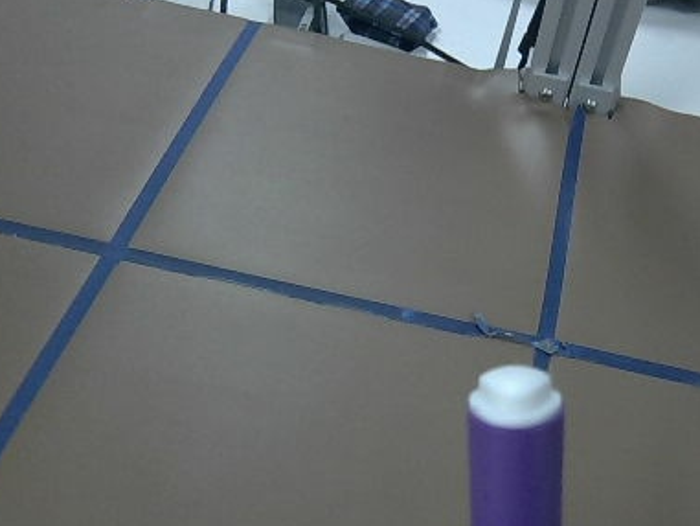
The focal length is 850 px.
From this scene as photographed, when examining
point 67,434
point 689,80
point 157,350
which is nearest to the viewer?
point 67,434

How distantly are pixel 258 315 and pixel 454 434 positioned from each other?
0.125 metres

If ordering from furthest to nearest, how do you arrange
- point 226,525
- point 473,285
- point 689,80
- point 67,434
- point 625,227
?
point 689,80, point 625,227, point 473,285, point 67,434, point 226,525

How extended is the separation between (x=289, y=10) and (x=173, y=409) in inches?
16.86

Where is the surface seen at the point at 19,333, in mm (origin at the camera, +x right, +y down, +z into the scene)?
(-167, 36, 454)

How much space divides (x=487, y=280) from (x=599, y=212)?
99 mm

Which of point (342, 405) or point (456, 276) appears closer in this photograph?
point (342, 405)

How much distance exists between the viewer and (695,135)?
583 millimetres

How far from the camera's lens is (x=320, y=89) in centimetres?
59.7

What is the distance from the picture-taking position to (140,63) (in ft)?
1.984

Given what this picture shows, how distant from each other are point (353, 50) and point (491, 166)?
0.485 ft

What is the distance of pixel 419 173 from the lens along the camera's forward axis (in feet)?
1.789

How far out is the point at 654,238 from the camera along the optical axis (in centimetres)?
51.6

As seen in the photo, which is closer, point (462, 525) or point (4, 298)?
point (462, 525)

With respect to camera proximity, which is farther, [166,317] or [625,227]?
[625,227]

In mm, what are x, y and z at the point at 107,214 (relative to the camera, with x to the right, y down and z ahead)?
(-138, -28, 511)

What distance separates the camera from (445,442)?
1.372 feet

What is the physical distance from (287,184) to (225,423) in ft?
0.558

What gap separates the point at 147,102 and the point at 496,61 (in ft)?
1.041

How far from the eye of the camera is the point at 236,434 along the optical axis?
0.419 metres

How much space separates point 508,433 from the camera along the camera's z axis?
0.131 metres

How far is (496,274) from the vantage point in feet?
1.614

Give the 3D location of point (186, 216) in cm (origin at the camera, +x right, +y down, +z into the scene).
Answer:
(-9.4, -2.7, 51.3)
